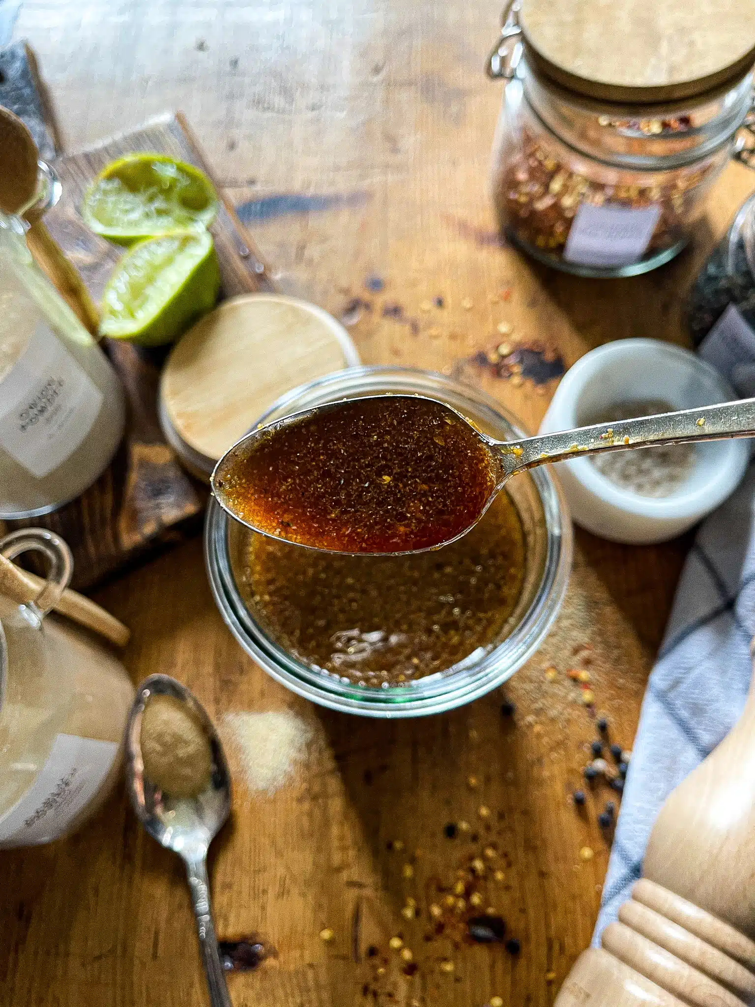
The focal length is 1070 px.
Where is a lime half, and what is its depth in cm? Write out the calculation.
Pixel: (148, 198)
Edges: (81, 205), (216, 192)
Apparent size = √((216 - 81)² + (205 - 192)²) = 136 px
Actual size ≈ 4.6 cm
Distance from the camera = focal length · actual size / apparent size = 1070 · 4.6 / 136 = 36.2 cm
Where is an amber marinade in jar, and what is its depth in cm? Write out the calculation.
Pixel: (390, 602)
Edges: (257, 616), (520, 586)
Apparent size = √((520 - 257)² + (616 - 586)²) = 265 px
Actual size ≈ 8.1 cm
Distance from the camera = focal length · actual size / apparent size = 1070 · 8.1 / 265 = 32.7 cm
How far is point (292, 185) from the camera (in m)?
0.405
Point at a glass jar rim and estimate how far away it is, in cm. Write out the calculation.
Pixel: (440, 683)
Edges: (235, 635), (570, 526)
Apparent size = √((570 - 235)² + (635 - 526)²) = 352 px
Actual size ≈ 10.4 cm
Distance from the camera = focal length · actual size / apparent size = 1070 · 10.4 / 352 = 31.6 cm
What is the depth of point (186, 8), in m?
0.433
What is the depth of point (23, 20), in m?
0.432
